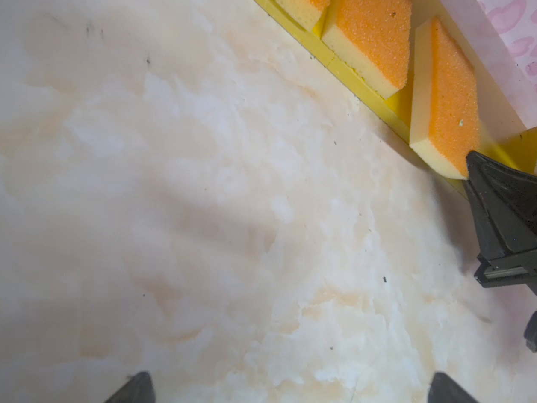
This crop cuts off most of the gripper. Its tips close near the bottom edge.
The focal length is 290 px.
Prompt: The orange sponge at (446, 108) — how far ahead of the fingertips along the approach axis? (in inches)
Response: The orange sponge at (446, 108): 7.3 in.

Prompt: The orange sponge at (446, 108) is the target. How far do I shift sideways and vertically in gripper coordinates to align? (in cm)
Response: It's 13.1 cm to the right and 6.2 cm up.

